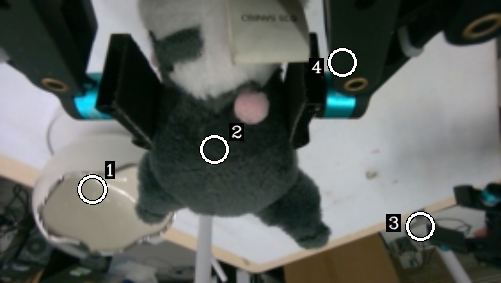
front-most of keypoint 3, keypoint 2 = keypoint 2
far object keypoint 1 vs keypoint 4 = keypoint 1
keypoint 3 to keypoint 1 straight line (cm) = 217.0
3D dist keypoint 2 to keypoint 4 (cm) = 3.9
